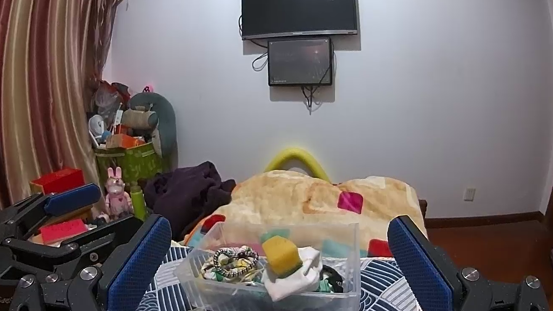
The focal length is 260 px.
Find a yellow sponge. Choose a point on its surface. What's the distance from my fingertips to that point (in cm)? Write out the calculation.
Where the fingertips would meet: at (279, 218), depth ≈ 12.9 cm
Yellow sponge: at (281, 253), depth ≈ 29.5 cm
Forward = object depth − fingertip depth = 29.5 − 12.9 = 16.6 cm
Right of the fingertips ≈ 0.4 cm
Down from the fingertips ≈ 9.2 cm
Distance = √(forward² + right² + down²) = √(16.6² + 0.4² + 9.2²) = 19.0 cm
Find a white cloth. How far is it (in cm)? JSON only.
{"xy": [305, 278], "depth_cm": 27.8}
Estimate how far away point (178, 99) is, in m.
1.860
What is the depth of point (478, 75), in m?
1.292
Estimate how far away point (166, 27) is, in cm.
176.5
